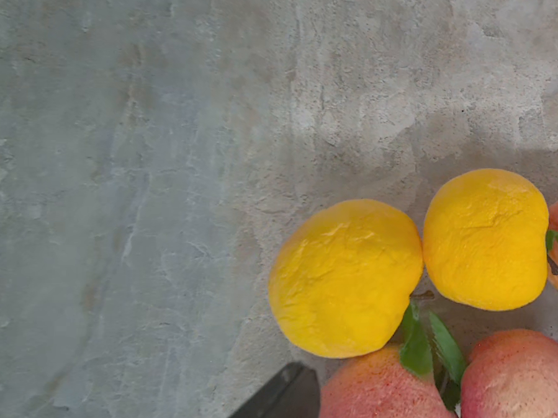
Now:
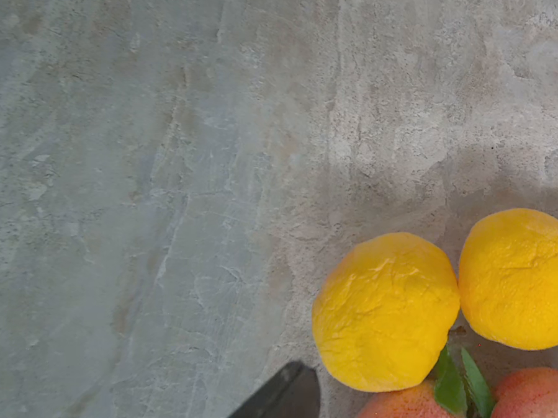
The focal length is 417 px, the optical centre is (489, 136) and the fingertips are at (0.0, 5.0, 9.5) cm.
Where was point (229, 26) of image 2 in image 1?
[182, 0]
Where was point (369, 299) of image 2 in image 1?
[320, 264]
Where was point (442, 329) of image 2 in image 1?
[401, 292]
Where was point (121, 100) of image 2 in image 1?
[75, 81]
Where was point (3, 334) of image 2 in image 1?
out of view
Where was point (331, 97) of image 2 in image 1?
[291, 66]
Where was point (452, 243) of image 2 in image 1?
[423, 209]
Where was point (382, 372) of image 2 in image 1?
[340, 337]
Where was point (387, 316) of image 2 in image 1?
[340, 280]
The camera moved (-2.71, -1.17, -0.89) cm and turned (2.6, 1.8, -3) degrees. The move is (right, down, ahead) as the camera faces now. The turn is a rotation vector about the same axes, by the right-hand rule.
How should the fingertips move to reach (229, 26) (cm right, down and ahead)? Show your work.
Match in image 1: (182, 0)
Lens distortion: small
With the camera's turn undone = (182, 0) rotated by (-2.6, -1.8, 3) degrees = (173, 1)
Disparity in x = 173 - 229 = -56 px
Pixels from centre = 173 - 489 = -316 px
Depth = (focal length * move right - pixels from centre * move ahead) / disparity = (417 * (-2.71) - (-316) * (-0.89)) / (-56) = (-1130.07 - 281.24) / (-56) = -1411.31 / (-56) = 25.2 cm
Right of the camera ≈ -15.7 cm
Down from the camera ≈ -6.2 cm
From the fingertips = (right, down, depth) - fingertips = (-15.7, -6.2, 25.2) - (0.0, 5.0, 9.5) = (-15.7, -11.2, 15.7) cm
Between the fingers? no
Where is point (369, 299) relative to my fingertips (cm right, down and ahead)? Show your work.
Match in image 1: (320, 264)
Lens distortion: small
With the camera's turn undone = (320, 264) rotated by (-2.6, -1.8, 3) degrees = (295, 277)
Disparity in x = 295 - 369 = -74 px
Pixels from centre = 295 - 489 = -194 px
Depth = (focal length * move right - pixels from centre * move ahead) / disparity = (417 * (-2.71) - (-194) * (-0.89)) / (-74) = (-1130.07 - 172.66) / (-74) = -1302.73 / (-74) = 17.6 cm
Right of the camera ≈ -5.1 cm
Down from the camera ≈ 6.4 cm
From the fingertips = (right, down, depth) - fingertips = (-5.1, 6.4, 17.6) - (0.0, 5.0, 9.5) = (-5.1, 1.4, 8.1) cm
Between the fingers? no
